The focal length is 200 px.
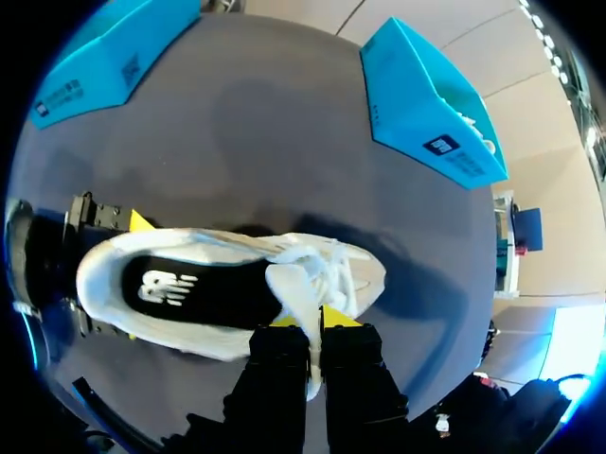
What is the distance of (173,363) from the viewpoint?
153 mm

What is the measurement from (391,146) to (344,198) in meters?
0.15

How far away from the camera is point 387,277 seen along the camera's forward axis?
11.11 inches

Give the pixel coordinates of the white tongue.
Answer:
[294,285]

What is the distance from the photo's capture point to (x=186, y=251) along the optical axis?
14.4cm

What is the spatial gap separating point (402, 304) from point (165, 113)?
456 mm

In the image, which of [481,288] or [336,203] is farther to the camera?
[481,288]

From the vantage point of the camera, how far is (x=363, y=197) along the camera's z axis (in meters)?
0.28

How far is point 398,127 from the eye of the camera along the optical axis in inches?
9.90

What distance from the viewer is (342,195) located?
261mm

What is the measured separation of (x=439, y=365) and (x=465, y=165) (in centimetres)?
47.2

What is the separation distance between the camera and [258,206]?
0.711ft

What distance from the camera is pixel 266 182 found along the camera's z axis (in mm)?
222

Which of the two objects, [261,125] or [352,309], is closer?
[352,309]

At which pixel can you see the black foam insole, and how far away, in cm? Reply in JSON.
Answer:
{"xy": [190, 294], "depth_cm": 14.6}

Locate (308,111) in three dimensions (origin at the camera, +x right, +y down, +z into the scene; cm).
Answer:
(-1.2, -17.8, 25.3)

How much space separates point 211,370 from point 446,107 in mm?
441

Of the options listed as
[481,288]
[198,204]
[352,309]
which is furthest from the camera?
[481,288]

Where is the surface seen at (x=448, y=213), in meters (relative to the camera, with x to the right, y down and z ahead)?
(0.291, -0.043, 0.372)
